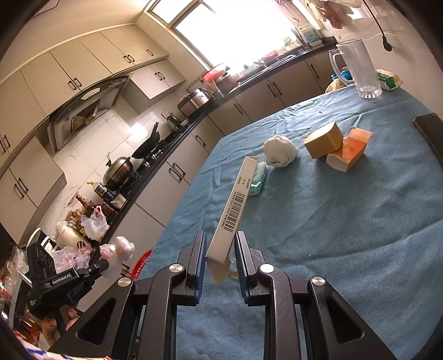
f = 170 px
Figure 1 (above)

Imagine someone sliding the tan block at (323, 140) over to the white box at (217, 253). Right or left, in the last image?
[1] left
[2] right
[1]
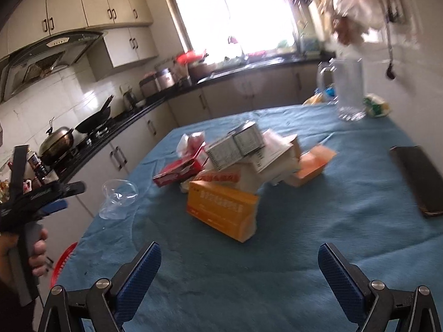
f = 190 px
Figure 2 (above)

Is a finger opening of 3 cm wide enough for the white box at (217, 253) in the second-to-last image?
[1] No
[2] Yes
[2]
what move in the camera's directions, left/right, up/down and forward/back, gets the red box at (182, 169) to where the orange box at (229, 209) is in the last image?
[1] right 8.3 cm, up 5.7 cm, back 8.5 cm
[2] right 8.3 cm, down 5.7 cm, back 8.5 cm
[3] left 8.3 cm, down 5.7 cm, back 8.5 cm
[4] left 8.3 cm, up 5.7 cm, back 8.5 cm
[2]
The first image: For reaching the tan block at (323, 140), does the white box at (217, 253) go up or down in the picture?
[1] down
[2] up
[2]
